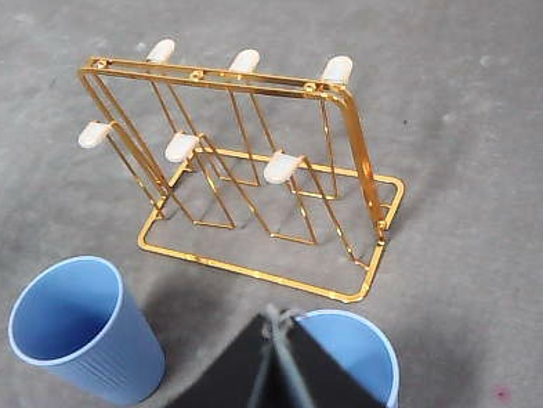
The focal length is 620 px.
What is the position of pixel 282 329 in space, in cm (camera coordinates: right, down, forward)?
(0.2, 2.4, 11.9)

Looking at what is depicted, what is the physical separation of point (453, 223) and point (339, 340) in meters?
0.179

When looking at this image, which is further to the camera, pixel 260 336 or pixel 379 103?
pixel 379 103

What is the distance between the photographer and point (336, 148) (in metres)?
0.602

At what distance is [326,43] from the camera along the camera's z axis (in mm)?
702

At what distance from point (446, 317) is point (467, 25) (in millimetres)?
342

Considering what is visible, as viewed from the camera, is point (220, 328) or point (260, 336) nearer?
point (260, 336)

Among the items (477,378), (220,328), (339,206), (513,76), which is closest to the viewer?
(477,378)

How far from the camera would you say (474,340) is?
1.473 feet

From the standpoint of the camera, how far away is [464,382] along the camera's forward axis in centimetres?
43.3

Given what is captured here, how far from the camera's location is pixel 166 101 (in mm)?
715

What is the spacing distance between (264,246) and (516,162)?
0.230 m

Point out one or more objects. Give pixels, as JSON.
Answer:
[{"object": "cup", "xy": [346, 354]}]

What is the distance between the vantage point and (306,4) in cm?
75.8

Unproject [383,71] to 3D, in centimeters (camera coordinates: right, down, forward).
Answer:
(11.7, -13.9, 65.0)

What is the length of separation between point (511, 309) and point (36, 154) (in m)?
0.531

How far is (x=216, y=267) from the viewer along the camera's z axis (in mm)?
551

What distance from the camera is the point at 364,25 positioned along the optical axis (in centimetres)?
70.4
